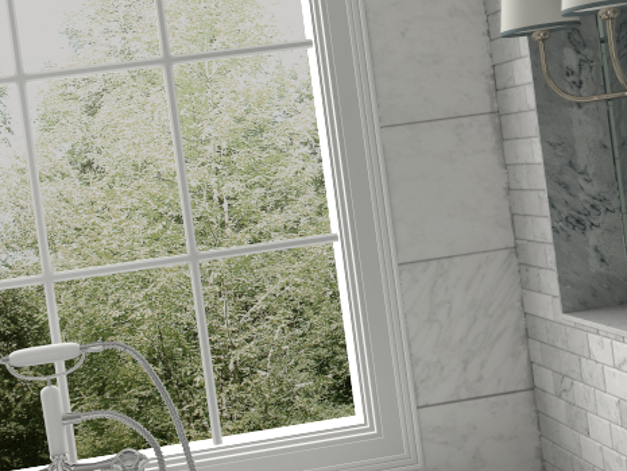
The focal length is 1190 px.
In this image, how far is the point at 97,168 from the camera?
8049mm

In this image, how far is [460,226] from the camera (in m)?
3.22

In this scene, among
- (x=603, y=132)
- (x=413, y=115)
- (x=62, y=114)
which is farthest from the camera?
(x=62, y=114)

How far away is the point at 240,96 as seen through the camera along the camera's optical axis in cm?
821

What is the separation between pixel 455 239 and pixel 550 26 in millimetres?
737

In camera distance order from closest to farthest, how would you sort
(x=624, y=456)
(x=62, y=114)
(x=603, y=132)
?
(x=624, y=456) → (x=603, y=132) → (x=62, y=114)

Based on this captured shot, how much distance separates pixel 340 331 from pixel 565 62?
557 cm

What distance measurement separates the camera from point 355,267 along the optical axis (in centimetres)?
317

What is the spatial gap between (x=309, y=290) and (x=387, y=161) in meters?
5.21

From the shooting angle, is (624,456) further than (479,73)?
No

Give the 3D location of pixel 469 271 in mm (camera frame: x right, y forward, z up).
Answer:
(417, 3236, -96)

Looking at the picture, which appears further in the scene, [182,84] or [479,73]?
[182,84]

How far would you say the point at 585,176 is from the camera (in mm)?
2984

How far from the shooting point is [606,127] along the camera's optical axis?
2989 millimetres

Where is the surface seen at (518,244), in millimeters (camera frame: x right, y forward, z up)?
(546, 3235, -24)

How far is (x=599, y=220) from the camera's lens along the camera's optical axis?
300 cm

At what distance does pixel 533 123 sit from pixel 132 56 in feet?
17.9

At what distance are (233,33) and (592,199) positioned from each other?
549 centimetres

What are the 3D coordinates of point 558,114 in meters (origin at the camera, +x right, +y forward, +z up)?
(0.60, 2.96, 0.30)

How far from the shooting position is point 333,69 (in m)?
3.14

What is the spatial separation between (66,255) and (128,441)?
4.41 ft

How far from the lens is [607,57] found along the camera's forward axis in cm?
296

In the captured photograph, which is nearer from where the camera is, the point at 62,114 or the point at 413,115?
the point at 413,115
